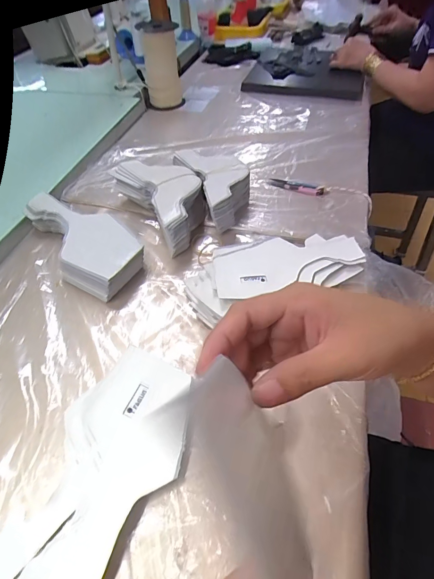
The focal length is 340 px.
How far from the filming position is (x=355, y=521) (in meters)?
0.30

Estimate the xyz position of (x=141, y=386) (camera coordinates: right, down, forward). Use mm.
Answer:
(-81, 104, 370)

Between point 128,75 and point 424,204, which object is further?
point 424,204

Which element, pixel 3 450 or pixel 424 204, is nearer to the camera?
pixel 3 450

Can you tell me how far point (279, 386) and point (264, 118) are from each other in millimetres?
769

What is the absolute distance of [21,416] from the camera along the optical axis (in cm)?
36.8

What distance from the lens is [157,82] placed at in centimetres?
82.2

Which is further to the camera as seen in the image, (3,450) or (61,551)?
(3,450)

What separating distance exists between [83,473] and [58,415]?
0.238ft

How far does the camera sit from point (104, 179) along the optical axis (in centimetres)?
63.2

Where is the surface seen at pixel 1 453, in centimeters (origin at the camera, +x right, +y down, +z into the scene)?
(-21.9, 16.6, 34.6)

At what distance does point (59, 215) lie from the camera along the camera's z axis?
20.19 inches

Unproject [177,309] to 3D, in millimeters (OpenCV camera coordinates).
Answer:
(-52, 26, 452)

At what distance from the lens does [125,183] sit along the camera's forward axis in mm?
546

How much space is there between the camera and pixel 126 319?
0.45m

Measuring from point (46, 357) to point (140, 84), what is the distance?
28.64 inches

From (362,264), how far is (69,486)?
429 millimetres

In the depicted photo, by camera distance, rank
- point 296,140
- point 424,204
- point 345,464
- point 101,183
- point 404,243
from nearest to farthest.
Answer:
point 345,464, point 101,183, point 296,140, point 424,204, point 404,243

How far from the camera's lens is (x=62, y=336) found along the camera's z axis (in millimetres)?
430

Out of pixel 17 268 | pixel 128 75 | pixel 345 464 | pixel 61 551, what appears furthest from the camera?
pixel 128 75

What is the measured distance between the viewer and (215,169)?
0.57 m

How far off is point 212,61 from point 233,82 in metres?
0.17

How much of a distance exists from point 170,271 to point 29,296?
19.3cm
